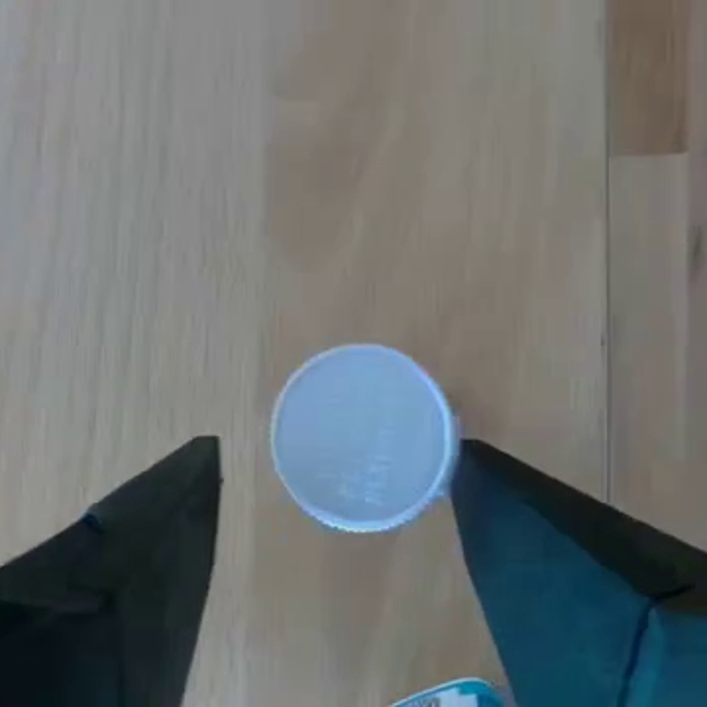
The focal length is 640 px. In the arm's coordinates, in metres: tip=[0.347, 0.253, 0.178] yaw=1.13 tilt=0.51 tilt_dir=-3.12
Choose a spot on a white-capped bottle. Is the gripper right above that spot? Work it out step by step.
White-capped bottle: at (364, 436)
Where the gripper would land: (350, 469)
Gap right in the picture ~ 0.006 m
Gap up in the picture ~ 0.006 m
Picture right, in the arm's axes = (cos(yaw), sin(yaw)) = (cos(1.13), sin(1.13)) = (0.427, 0.904)
Picture up, in the arm's axes = (-sin(yaw), cos(yaw)) = (-0.904, 0.427)
Move = gap right * picture right + gap up * picture up = 0.006 * (0.427, 0.904) + 0.006 * (-0.904, 0.427) = (-0.003, 0.008) m
Goal = tip + move = (0.347, 0.253) + (-0.003, 0.008) = (0.344, 0.261) m
Distance to move = sqrt((-0.003)**2 + 0.008**2) = 0.009 m
Lined up (within 0.02 m)? 0.009 < 0.02, so yes
